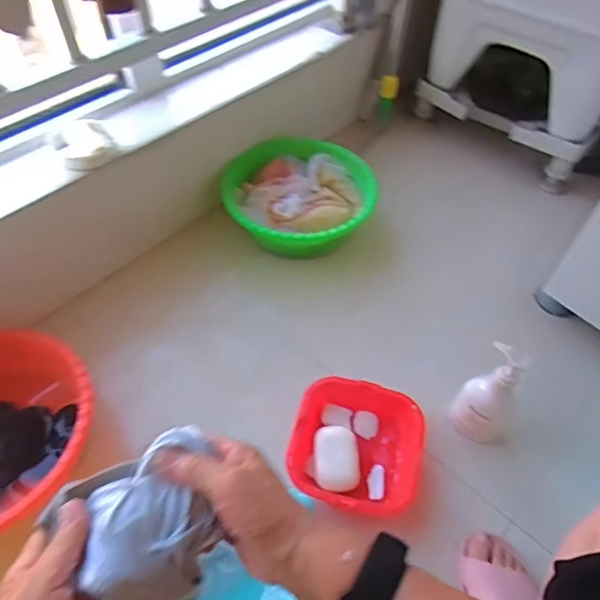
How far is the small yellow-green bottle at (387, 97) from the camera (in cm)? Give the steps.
Edge pixels: (391, 74), (385, 120)
Real size: about 11.9 cm
Size in the image = sqrt((391 - 385)^2 + (120 - 74)^2) = 46 px
Focal length: about 480 px
Depth = focal length * real size / size in the image = 480 * 11.9 / 46 = 124.2 cm
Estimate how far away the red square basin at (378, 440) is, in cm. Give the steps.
Edge pixels: (354, 380), (354, 513)
Real size: about 20.0 cm
Size in the image = 513 - 380 = 133 px
Depth = focal length * real size / size in the image = 480 * 20.0 / 133 = 72.2 cm
